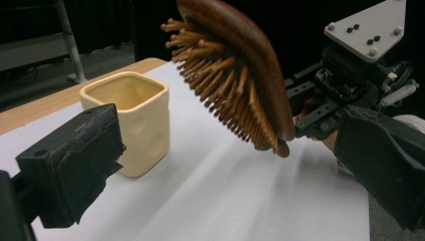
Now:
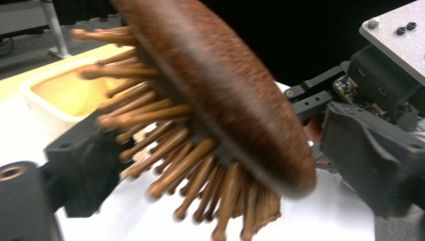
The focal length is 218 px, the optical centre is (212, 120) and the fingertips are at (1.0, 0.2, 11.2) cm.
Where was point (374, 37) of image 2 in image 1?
[333, 35]
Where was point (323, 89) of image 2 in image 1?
[308, 80]
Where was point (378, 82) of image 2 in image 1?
[342, 67]
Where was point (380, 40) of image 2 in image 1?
[337, 37]
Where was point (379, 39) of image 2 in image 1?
[336, 36]
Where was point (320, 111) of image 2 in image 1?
[308, 99]
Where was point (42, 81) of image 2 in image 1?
[93, 88]
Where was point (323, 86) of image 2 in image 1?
[307, 78]
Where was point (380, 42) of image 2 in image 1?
[337, 38]
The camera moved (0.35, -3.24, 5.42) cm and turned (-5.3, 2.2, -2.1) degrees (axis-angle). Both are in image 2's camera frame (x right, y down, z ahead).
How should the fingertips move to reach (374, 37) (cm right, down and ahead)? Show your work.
Same point in image 1: (333, 35)
Lens distortion: small
Corrected for the turn = (333, 35) rotated by (5.3, -2.2, 2.1) degrees = (330, 17)
Disparity in x = 330 - 374 = -44 px
Pixels from centre = 330 - 212 = 118 px
Depth = (focal length * move right - pixels from centre * move ahead) / disparity = (218 * 0.35 - 118 * 5.42) / (-44) = (76.3 - 639.56) / (-44) = -563.26 / (-44) = 12.8 cm
Right of the camera = (x - centre x) * depth / focal length = (374 - 212) * 12.8 / 218 = 9.5 cm
Down from the camera = (y - centre y) * depth / focal length = (37 - 120) * 12.8 / 218 = -4.9 cm
From the fingertips = (right, down, depth) - fingertips = (9.5, -4.9, 12.8) - (1.0, 0.2, 11.2) = (8.5, -5.1, 1.6) cm
Would the fingertips close on that exact spot? no
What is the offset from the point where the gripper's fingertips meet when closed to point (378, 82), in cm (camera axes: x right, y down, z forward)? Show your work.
Same point in image 1: (342, 67)
Lens distortion: small
Corrected for the turn = (342, 67) rotated by (5.3, -2.2, 2.1) degrees = (336, 51)
Disparity in x = 336 - 378 = -42 px
Pixels from centre = 336 - 212 = 124 px
Depth = (focal length * move right - pixels from centre * move ahead) / disparity = (218 * 0.35 - 124 * 5.42) / (-42) = (76.3 - 672.08) / (-42) = -595.78 / (-42) = 14.2 cm
Right of the camera = (x - centre x) * depth / focal length = (378 - 212) * 14.2 / 218 = 10.8 cm
Down from the camera = (y - centre y) * depth / focal length = (82 - 120) * 14.2 / 218 = -2.5 cm
From the fingertips = (right, down, depth) - fingertips = (10.8, -2.5, 14.2) - (1.0, 0.2, 11.2) = (9.8, -2.7, 3.0) cm
Would the fingertips close on that exact spot? no
